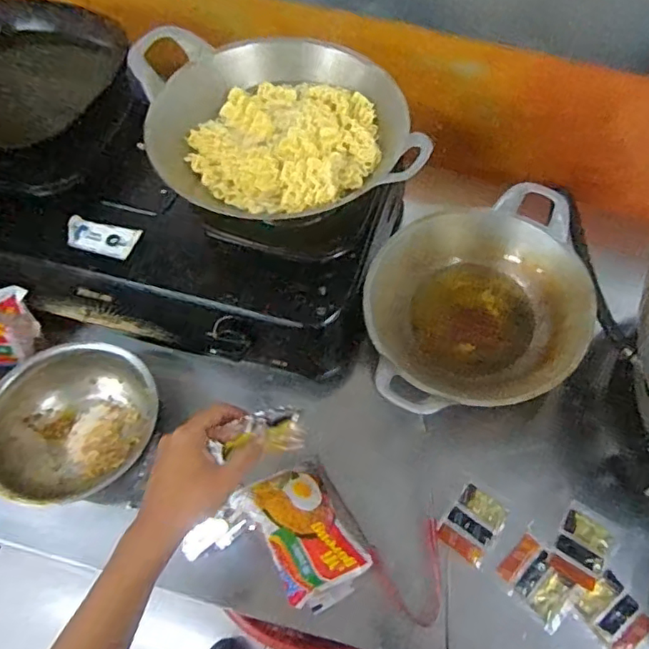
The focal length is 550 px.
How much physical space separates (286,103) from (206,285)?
0.24m

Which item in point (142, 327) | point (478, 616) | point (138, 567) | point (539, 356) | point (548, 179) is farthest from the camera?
point (548, 179)

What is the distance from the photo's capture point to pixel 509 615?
22.73 inches

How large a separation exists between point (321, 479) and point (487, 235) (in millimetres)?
378

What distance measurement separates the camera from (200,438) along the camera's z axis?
0.53m

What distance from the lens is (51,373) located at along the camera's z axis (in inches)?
28.77

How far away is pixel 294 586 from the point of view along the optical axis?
0.58 m

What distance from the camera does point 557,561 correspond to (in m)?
0.59

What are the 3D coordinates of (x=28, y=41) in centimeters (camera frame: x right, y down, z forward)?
(-38.2, -38.0, 82.9)

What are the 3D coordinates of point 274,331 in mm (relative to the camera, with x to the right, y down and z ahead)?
(-52, 7, 674)

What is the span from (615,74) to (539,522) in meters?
0.60

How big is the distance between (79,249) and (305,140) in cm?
29.8

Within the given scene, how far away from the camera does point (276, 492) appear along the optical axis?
0.62 metres

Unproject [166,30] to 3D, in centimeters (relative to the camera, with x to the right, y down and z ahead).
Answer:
(-17.1, -33.8, 67.9)

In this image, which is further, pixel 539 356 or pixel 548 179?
pixel 548 179

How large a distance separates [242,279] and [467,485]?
1.199 ft

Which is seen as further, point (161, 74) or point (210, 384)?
point (210, 384)

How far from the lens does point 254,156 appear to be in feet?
2.11

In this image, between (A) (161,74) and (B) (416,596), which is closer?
(B) (416,596)

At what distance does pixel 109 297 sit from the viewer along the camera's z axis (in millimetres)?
726

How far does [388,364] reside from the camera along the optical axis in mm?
621

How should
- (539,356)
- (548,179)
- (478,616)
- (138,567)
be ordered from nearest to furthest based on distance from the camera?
1. (138,567)
2. (478,616)
3. (539,356)
4. (548,179)

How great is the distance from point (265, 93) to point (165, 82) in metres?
0.11
